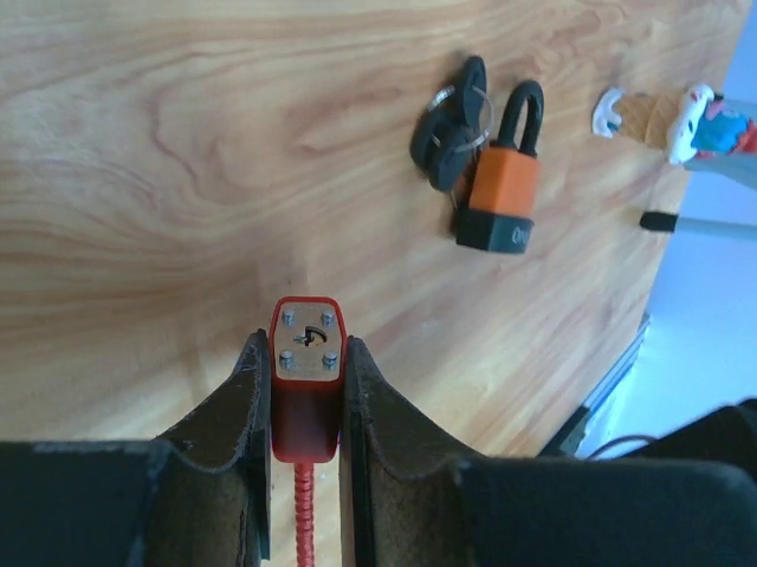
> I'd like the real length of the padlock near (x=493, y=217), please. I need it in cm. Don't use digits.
seven centimetres
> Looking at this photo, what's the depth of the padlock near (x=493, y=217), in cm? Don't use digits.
twenty centimetres
